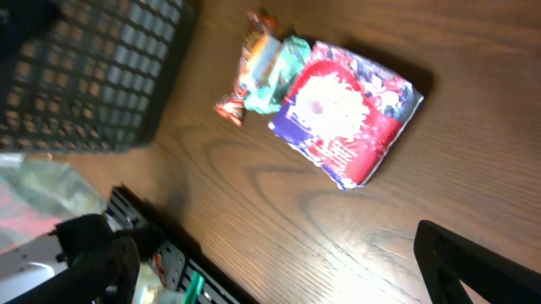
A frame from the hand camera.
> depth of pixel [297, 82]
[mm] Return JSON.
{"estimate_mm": 317}
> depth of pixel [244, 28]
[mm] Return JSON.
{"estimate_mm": 467}
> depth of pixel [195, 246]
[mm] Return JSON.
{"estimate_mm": 468}
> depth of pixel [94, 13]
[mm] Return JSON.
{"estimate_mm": 402}
